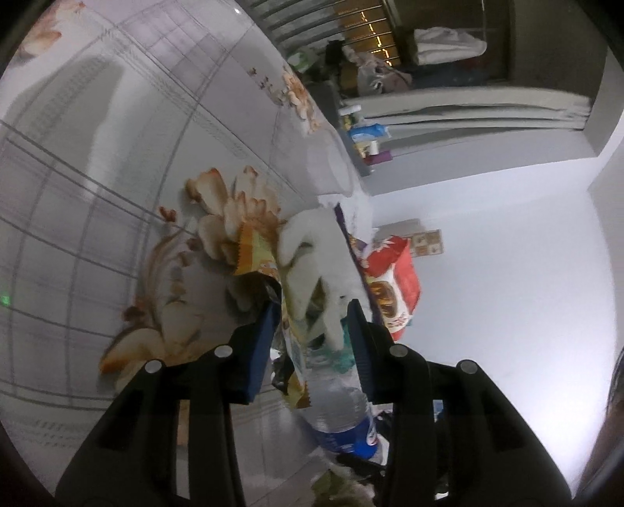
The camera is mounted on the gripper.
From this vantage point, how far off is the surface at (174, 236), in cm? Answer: The depth is 11.7 cm.
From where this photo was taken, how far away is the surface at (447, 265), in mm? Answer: I'd say 1674 mm.
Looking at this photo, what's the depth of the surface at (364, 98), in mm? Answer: 1177 mm or so.
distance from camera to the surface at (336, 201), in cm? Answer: I'd say 39.6 cm.
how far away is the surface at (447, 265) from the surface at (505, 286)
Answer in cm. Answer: About 54.8 cm apart.
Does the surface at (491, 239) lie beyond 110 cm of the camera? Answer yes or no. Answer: yes
